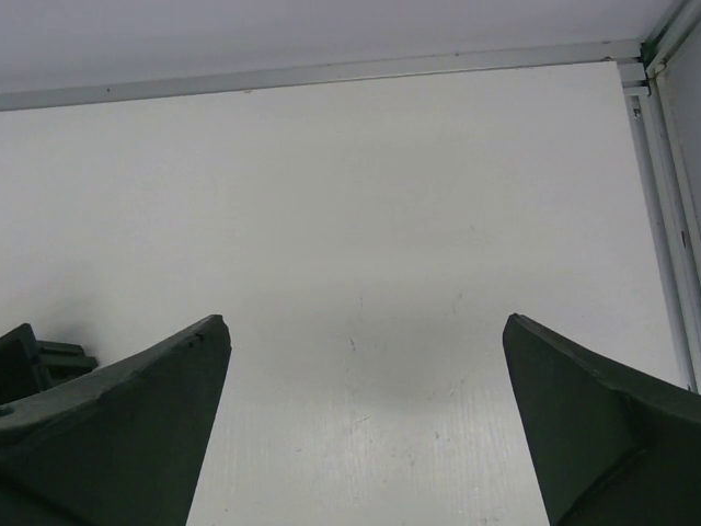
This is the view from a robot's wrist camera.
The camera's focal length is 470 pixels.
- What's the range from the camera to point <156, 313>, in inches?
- 18.5 in
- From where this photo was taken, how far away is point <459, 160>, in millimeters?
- 477 mm
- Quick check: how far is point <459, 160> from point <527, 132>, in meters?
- 0.078 m
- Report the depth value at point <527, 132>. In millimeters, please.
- 478 mm
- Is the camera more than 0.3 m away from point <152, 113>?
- yes
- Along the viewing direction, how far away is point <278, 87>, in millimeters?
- 525 mm
